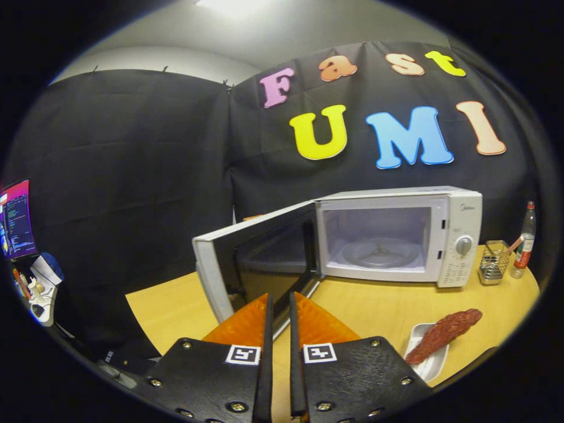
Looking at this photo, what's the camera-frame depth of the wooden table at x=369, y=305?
roughly 32.4 centimeters

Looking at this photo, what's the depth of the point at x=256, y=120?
roughly 104.5 centimeters

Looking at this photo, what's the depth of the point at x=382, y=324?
roughly 25.5 centimeters

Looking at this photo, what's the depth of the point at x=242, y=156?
roughly 109.6 centimeters

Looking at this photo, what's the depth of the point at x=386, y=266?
roughly 39.7 centimeters

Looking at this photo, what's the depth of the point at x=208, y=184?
roughly 102.8 centimeters

